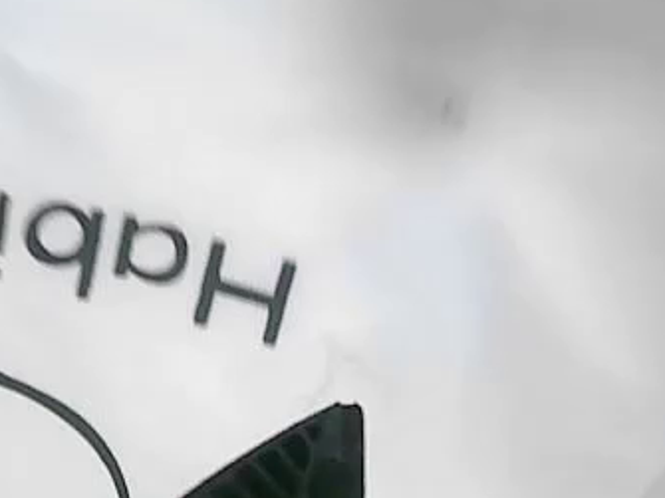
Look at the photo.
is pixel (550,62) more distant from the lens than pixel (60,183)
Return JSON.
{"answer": false}
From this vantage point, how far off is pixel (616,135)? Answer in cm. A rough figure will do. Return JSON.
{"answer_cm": 17}
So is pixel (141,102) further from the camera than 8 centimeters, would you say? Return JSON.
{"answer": true}
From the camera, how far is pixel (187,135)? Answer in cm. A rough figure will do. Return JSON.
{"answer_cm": 18}
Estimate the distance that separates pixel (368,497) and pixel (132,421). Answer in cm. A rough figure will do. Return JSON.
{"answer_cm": 6}
